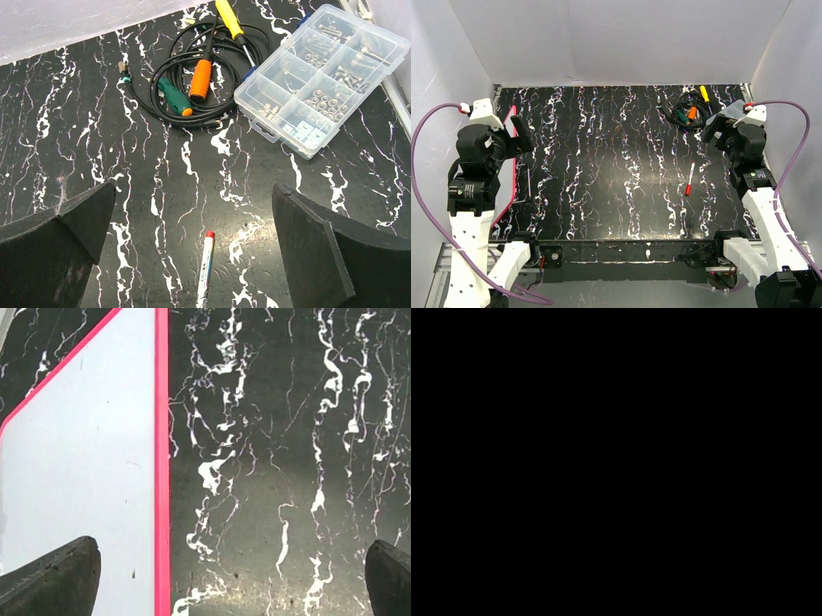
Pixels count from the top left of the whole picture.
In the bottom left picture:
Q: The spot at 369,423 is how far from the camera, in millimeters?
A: 540 mm
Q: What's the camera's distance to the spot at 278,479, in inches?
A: 19.7 in
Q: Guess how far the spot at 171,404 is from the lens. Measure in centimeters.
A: 52.5 cm
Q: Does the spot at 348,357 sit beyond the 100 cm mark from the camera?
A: No
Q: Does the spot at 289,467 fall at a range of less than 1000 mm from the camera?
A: Yes
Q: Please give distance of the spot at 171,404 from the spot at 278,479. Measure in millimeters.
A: 151 mm
